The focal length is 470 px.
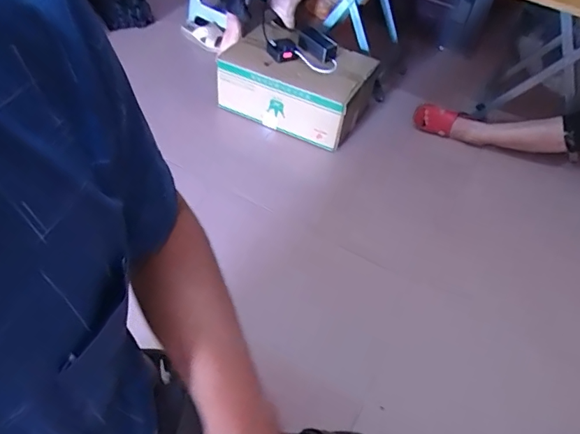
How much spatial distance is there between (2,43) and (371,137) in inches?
54.98

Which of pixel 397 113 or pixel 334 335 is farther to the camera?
pixel 397 113

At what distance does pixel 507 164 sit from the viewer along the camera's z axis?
4.884 ft

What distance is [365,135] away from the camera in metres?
1.541

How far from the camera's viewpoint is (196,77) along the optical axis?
1594 millimetres

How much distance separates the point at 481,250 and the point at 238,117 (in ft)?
2.793

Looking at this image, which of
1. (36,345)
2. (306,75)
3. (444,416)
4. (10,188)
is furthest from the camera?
(306,75)

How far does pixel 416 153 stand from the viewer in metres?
1.506

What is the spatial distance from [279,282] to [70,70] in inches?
40.99

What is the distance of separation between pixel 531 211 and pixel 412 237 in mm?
341

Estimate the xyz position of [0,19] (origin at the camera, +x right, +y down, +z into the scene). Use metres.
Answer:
(-0.128, -0.088, 0.207)

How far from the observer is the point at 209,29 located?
1727 mm

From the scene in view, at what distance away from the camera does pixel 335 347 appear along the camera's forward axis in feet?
3.930

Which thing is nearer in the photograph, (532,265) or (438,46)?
(532,265)

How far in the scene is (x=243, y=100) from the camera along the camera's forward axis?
1.439 meters

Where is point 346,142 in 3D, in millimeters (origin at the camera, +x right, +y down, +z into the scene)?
(188, -246, 1546)

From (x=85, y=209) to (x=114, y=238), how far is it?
41 mm

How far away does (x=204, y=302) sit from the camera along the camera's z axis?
38.9 cm

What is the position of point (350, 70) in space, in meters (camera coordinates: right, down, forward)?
(0.177, -0.429, 1.373)

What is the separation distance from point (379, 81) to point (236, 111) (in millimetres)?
470

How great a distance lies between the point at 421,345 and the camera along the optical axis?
3.752 feet

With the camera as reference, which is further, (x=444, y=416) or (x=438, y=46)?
(x=438, y=46)

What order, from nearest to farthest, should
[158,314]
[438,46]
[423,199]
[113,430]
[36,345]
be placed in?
[36,345]
[113,430]
[158,314]
[423,199]
[438,46]
